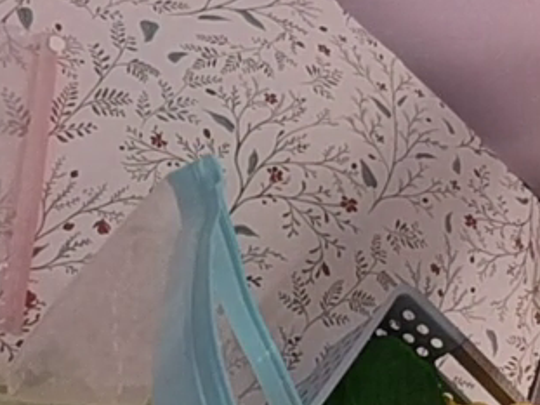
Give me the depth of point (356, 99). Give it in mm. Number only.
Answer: 626
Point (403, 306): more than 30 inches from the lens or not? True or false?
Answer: false
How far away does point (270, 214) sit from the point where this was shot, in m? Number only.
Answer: 0.484
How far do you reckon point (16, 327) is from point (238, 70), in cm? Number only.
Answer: 32.7
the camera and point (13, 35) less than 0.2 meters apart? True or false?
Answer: false
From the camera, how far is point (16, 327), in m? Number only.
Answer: 0.339
